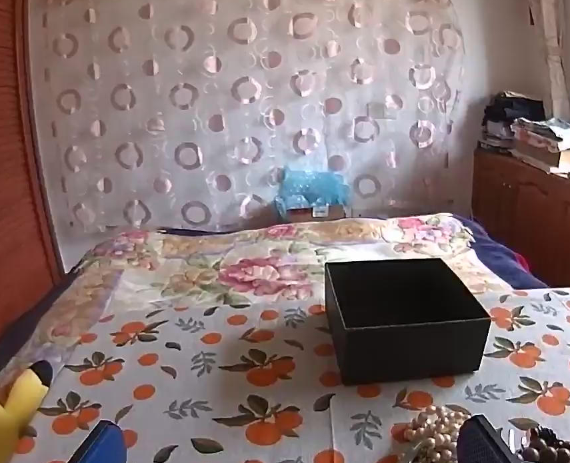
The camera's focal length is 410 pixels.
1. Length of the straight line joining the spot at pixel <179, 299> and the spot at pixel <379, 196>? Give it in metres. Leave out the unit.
1.476
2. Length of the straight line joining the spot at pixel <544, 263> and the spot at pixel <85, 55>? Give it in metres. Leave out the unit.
2.534
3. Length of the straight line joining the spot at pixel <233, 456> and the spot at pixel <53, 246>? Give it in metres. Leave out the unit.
1.265
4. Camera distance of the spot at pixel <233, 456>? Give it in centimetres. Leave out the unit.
25.4
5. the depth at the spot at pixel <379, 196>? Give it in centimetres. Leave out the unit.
226.6
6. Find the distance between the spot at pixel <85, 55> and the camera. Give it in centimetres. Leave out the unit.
188.8
